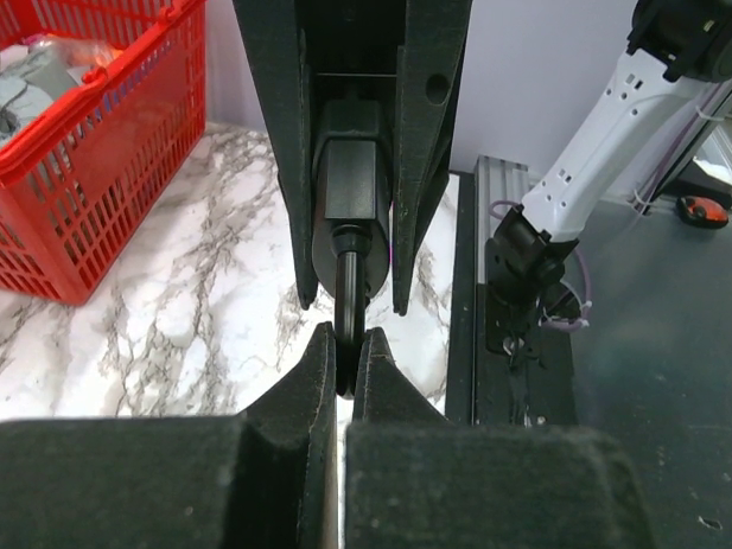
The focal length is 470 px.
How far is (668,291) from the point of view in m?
0.694

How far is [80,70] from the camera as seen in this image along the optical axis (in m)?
0.577

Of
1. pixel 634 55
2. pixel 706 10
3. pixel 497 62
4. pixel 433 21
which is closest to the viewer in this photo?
pixel 433 21

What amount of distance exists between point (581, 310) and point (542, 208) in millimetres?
207

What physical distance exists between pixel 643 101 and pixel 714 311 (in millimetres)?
439

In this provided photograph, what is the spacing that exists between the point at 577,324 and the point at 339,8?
57.0 cm

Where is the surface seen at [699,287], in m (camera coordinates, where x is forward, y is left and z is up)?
(0.708, -0.520, -0.020)

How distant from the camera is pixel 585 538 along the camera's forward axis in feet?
0.094

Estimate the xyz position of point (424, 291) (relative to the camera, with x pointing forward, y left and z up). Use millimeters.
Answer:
(637, -80, -23)

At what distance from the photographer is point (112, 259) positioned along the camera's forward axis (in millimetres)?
578

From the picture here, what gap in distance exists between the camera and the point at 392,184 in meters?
0.167

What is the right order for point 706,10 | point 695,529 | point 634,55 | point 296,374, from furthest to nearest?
point 695,529, point 634,55, point 706,10, point 296,374

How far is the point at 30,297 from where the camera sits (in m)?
0.552

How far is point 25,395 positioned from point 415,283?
0.465m

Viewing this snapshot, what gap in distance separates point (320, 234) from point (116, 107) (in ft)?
1.504

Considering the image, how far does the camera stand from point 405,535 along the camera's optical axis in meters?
0.029

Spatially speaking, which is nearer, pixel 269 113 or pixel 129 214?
pixel 269 113

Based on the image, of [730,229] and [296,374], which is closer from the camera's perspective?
[296,374]

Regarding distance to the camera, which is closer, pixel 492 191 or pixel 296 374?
pixel 296 374

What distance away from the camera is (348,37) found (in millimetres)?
169

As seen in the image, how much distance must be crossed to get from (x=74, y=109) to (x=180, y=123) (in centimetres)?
27.6

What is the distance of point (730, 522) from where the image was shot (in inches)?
19.24

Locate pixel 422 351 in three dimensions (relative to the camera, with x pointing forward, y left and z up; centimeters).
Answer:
(57.7, -7.1, -9.6)
